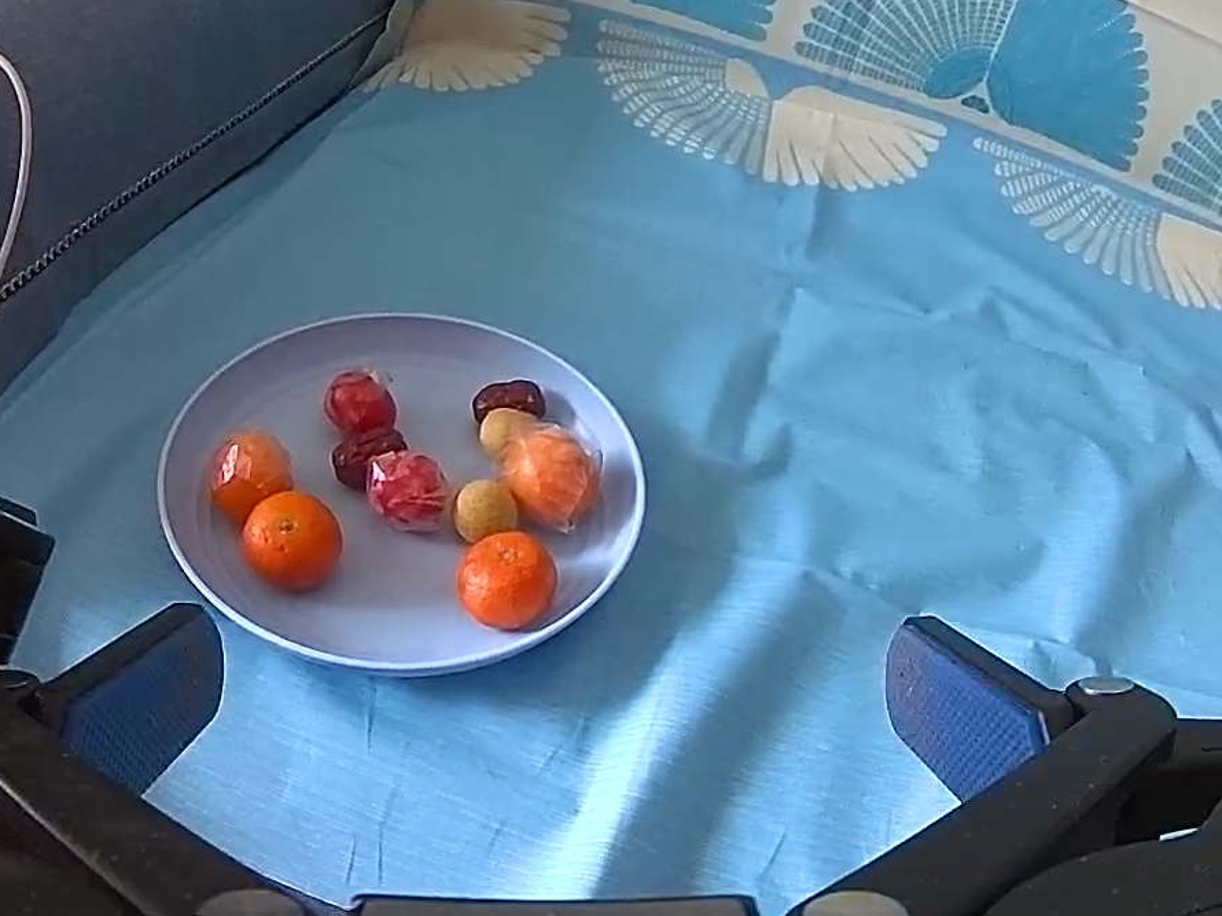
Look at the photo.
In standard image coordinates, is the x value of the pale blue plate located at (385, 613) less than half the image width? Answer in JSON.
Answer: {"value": "yes"}
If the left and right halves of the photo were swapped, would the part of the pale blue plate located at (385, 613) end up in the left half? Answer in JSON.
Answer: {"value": "no"}
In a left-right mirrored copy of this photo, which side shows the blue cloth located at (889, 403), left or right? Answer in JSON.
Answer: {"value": "left"}
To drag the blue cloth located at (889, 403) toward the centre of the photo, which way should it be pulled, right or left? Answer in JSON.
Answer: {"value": "left"}
